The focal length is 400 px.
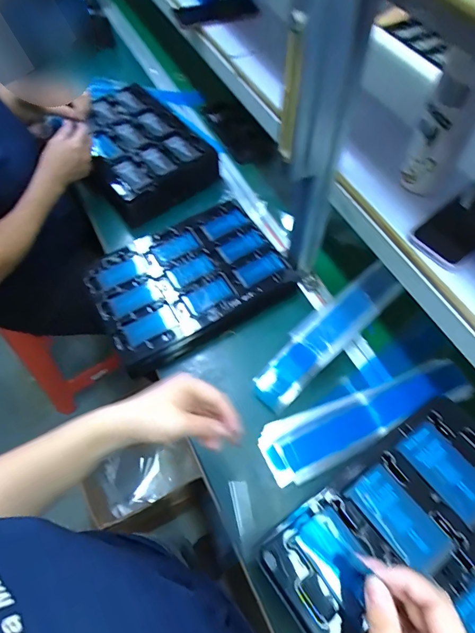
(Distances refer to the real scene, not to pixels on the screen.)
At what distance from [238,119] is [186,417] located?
737 millimetres

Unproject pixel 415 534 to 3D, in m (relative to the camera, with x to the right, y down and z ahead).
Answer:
(0.150, 0.184, 0.338)

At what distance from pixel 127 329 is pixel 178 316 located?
8.7cm

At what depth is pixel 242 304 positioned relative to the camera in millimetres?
677

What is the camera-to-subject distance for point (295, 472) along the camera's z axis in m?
0.582

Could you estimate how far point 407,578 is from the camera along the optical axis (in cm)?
26.7

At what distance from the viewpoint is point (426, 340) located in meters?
0.656

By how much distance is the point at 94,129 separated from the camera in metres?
0.866

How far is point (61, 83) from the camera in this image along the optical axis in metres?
1.025

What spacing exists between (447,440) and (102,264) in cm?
59.8

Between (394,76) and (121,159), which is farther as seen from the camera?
(121,159)

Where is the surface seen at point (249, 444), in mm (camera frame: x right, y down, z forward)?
(19, 193, 605)

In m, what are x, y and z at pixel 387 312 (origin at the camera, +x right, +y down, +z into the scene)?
(0.256, -0.007, 0.680)

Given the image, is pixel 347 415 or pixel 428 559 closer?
pixel 428 559

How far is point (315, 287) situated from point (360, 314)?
0.101m

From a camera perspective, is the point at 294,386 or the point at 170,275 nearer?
the point at 294,386

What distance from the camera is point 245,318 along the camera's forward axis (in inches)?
27.81

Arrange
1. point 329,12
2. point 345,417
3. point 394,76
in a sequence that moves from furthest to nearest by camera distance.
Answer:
point 394,76
point 345,417
point 329,12

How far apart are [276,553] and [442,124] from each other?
46.7 cm

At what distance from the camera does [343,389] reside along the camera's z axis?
638 millimetres

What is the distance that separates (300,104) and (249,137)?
1.666 feet

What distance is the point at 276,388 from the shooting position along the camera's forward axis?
2.095 ft

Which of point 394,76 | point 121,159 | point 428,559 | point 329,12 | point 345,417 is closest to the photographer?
point 428,559
